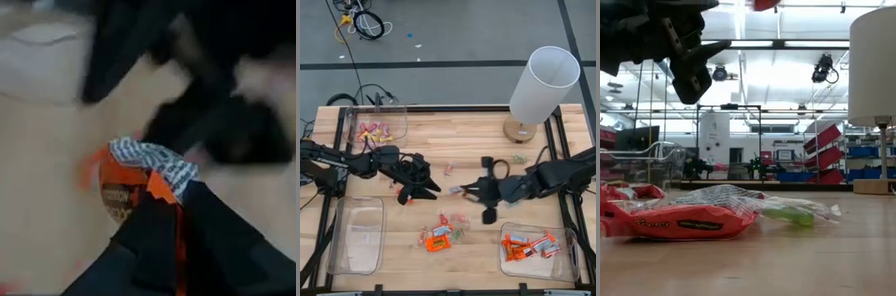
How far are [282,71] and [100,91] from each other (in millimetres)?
515

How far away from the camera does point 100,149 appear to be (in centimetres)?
46.0

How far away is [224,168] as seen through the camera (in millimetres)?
289

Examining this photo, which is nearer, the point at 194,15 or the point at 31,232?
the point at 194,15

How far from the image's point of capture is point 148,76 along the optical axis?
0.557 m

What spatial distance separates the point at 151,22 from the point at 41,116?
0.929ft

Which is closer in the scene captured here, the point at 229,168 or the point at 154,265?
the point at 154,265

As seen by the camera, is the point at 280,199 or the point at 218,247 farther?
the point at 280,199

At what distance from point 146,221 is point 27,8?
533mm

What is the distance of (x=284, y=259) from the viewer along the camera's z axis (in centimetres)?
7.0

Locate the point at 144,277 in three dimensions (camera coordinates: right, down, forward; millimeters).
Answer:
(-1, 18, 64)

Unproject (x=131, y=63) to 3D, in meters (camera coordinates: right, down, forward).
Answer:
(-0.008, -0.038, 0.196)

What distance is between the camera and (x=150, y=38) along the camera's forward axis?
0.200m

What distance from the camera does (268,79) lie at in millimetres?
623

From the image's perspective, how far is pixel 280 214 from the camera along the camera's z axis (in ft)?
1.620

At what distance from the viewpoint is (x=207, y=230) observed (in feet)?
0.261

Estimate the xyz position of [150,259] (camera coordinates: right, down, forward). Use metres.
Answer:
(0.000, 0.017, 0.069)

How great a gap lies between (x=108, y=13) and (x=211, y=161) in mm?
124

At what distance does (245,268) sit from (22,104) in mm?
424

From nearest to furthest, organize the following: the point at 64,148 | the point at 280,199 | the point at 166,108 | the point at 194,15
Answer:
the point at 194,15 → the point at 166,108 → the point at 64,148 → the point at 280,199

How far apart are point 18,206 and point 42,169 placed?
0.154 feet

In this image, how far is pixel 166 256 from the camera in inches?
2.78

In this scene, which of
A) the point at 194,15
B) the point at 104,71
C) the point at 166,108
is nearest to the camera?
the point at 104,71
